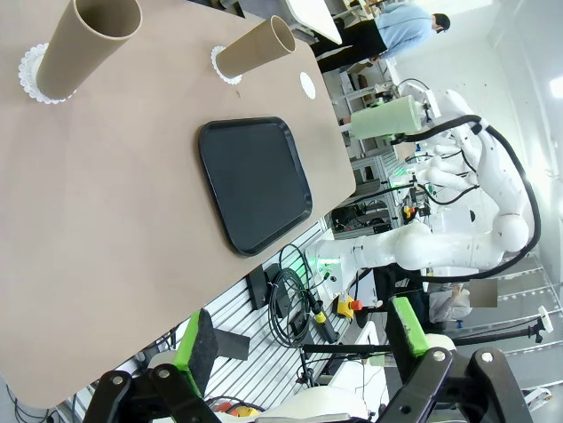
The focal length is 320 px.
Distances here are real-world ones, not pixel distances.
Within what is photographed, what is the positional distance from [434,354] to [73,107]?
0.467m

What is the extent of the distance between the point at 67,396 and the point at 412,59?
5354 mm

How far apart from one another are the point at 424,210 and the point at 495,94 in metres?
2.846

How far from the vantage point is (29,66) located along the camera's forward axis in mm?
298

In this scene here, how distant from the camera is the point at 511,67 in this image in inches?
131.23

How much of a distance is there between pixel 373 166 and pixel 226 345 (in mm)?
2144

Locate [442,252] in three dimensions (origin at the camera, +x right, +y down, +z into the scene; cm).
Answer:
(48.0, 12.2, 87.0)

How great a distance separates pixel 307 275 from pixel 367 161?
1700 mm

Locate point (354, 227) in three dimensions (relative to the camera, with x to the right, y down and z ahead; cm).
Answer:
(65.8, 14.7, 283.6)

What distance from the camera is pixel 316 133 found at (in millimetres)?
983

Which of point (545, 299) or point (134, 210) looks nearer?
point (134, 210)

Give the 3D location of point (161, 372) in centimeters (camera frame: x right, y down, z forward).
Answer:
(-4.0, 5.3, 9.2)

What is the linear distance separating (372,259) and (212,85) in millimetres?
736

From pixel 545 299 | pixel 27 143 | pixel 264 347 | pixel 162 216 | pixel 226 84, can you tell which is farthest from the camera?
pixel 545 299

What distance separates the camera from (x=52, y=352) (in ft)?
0.916

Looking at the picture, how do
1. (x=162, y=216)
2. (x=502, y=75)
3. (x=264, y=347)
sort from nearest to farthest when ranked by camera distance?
(x=162, y=216) < (x=264, y=347) < (x=502, y=75)

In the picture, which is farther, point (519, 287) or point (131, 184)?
point (519, 287)

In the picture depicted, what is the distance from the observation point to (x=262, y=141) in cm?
71.8

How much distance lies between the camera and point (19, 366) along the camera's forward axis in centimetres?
23.9

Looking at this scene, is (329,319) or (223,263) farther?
(329,319)

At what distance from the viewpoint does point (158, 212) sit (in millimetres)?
458

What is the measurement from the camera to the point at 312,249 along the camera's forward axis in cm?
110.7

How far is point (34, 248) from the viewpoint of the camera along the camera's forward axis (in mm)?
291
